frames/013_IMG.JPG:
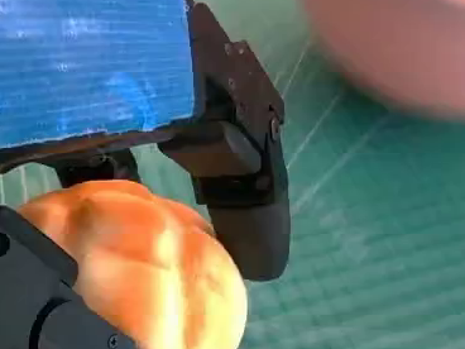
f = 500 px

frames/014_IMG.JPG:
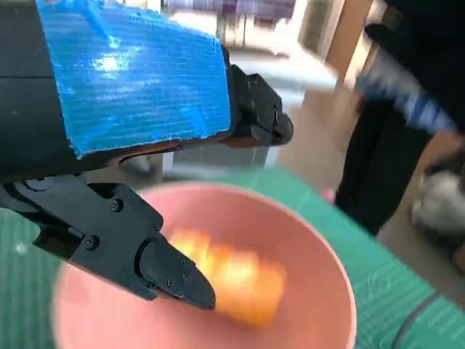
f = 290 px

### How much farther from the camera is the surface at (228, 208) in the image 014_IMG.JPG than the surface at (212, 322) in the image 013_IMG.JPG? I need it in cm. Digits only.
16.4

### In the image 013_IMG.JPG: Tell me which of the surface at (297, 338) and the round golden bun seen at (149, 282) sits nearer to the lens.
round golden bun seen at (149, 282)

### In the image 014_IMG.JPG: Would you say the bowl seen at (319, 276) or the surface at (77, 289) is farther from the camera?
bowl seen at (319, 276)

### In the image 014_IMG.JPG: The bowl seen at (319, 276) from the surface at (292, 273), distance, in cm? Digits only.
2.8

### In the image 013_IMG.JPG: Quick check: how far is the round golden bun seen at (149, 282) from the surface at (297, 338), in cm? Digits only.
9.6

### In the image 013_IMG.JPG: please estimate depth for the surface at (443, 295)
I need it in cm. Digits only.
21.3

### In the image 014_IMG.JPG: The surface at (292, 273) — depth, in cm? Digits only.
26.1

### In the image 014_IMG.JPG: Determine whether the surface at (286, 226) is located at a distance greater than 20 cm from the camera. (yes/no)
yes

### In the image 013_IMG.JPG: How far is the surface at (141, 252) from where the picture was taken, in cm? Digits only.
11.8

